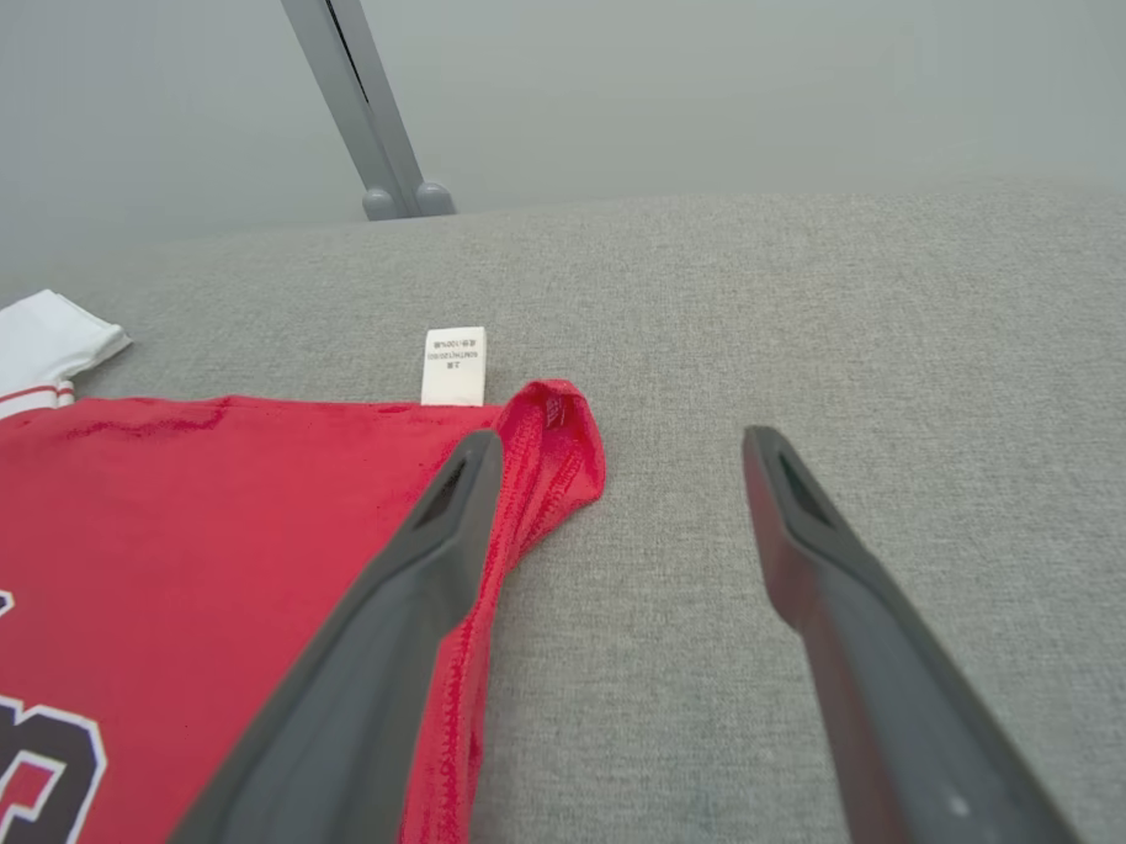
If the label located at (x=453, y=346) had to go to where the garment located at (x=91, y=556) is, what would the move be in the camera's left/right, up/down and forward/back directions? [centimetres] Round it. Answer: 13 centimeters left, 8 centimeters down, 3 centimeters back
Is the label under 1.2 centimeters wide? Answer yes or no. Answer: No
